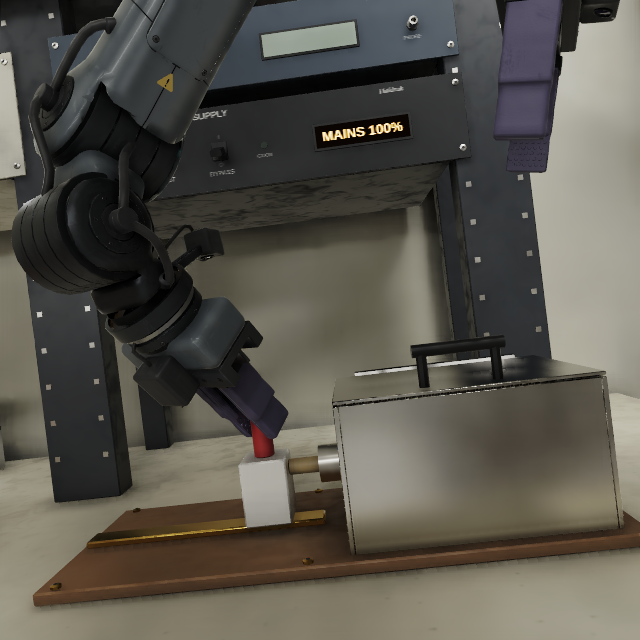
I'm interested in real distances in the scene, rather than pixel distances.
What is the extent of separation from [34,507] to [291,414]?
42.0 cm

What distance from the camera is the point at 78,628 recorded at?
1.177ft

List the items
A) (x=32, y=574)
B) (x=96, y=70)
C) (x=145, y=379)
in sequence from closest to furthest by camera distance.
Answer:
(x=96, y=70)
(x=145, y=379)
(x=32, y=574)

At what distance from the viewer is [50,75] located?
2.135 feet

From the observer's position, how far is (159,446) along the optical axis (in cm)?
89.8

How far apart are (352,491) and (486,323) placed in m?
0.316

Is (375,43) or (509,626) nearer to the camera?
(509,626)

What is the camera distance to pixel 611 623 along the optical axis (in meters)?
0.296

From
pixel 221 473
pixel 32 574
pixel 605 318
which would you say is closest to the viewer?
pixel 32 574

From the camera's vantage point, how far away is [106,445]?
25.70 inches

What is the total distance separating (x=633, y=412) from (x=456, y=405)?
1.663 ft

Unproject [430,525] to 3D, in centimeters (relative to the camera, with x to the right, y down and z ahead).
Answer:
(8.1, 15.0, 39.2)

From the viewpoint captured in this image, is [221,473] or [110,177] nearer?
[110,177]

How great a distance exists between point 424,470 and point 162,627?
0.669 ft

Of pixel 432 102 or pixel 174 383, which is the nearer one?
pixel 174 383

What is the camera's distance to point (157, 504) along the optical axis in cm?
60.3

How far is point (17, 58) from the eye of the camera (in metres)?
0.652

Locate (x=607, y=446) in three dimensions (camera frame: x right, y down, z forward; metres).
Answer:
(0.206, 0.091, 0.385)

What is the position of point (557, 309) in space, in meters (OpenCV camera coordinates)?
(0.406, -0.018, 0.919)

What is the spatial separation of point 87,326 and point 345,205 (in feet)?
1.322

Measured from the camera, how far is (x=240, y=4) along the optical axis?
0.346 meters

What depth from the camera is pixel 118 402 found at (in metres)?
0.677

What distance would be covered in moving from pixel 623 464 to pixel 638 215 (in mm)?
538
